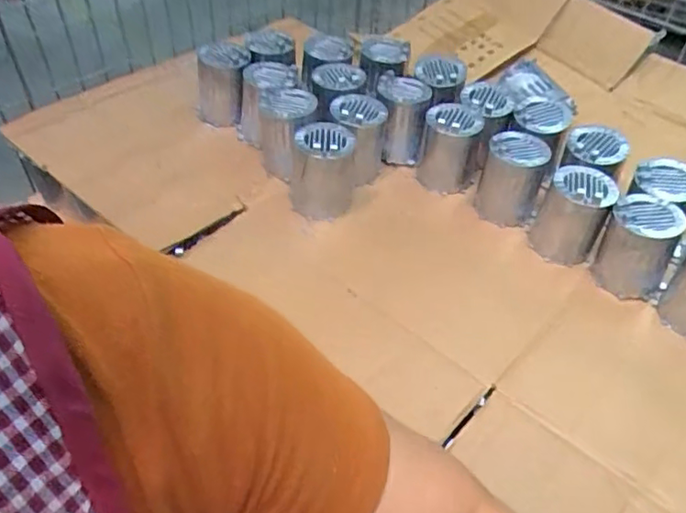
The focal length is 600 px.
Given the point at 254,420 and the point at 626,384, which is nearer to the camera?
the point at 254,420

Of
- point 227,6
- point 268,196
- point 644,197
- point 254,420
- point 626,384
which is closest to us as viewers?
point 254,420

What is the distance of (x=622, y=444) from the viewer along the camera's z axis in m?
0.660

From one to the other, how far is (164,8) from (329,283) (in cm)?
68.6

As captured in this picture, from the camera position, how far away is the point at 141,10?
1103 millimetres

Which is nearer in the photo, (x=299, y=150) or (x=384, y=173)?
(x=299, y=150)

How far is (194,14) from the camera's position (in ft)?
3.891

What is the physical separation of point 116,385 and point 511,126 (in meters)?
0.840

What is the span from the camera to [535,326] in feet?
2.490

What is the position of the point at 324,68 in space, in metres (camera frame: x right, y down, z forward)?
(-0.032, -0.321, 1.017)

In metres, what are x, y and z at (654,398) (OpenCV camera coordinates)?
(0.364, 0.166, 0.699)

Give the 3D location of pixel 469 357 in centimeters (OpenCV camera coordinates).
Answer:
(15.2, 12.2, 72.0)

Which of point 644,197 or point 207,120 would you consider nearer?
point 644,197

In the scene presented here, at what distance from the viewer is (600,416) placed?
0.684m

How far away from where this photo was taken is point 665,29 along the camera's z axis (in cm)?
105.2

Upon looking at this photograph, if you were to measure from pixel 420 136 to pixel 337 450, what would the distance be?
2.367 ft

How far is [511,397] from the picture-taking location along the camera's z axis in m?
0.695

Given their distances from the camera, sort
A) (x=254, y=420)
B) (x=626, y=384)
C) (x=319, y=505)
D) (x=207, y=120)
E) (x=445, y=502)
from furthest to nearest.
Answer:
(x=207, y=120)
(x=626, y=384)
(x=445, y=502)
(x=319, y=505)
(x=254, y=420)

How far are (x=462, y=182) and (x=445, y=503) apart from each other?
2.272ft

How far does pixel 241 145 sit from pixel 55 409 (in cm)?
84.5

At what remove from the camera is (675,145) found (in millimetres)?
1066

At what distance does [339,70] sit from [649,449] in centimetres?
71.2

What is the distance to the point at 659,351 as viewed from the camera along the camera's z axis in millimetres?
749
